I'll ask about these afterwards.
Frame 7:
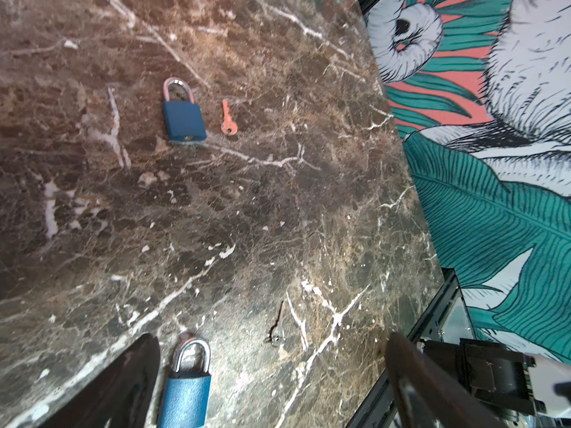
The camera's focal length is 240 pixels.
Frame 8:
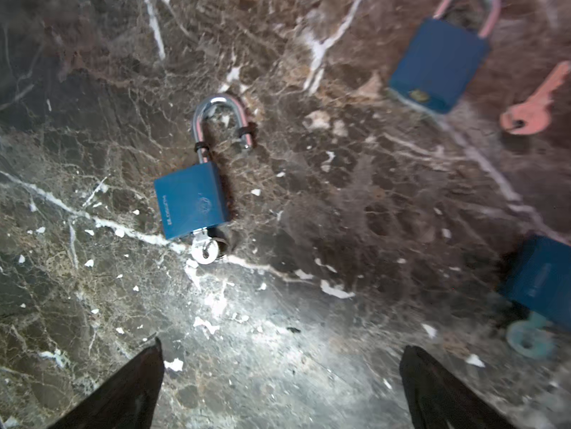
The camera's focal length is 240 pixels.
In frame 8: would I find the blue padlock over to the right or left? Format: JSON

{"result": "right"}

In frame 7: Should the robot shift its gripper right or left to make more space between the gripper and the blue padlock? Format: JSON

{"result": "right"}

